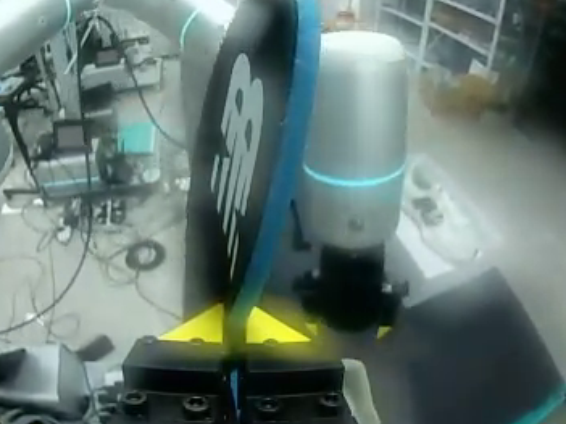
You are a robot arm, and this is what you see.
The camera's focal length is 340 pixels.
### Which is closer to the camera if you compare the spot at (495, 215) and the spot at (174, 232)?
spot at (174, 232)

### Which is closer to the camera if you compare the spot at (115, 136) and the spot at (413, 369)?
spot at (413, 369)

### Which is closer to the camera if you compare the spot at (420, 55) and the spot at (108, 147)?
spot at (108, 147)

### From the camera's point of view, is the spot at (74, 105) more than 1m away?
yes

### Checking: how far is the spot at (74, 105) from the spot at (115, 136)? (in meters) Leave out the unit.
0.38

